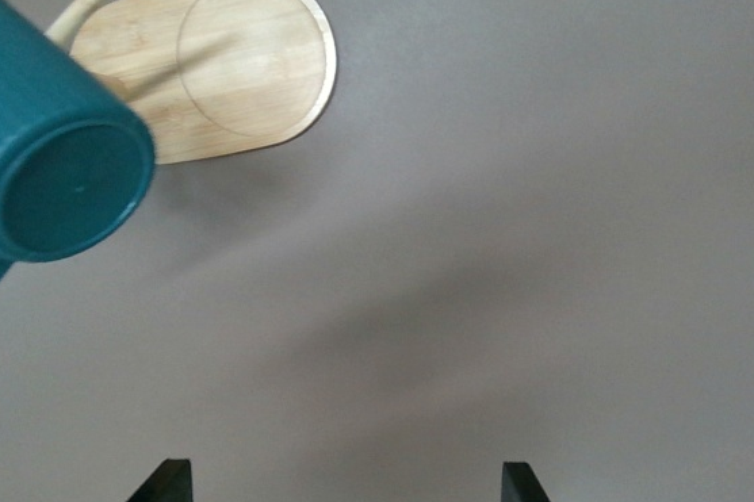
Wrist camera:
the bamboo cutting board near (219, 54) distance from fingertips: 36.9 cm
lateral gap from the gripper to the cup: left 11.3 cm
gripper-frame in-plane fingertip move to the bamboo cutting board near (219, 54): left 12.0 cm, then up 21.5 cm
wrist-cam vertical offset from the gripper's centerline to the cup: up 10.2 cm
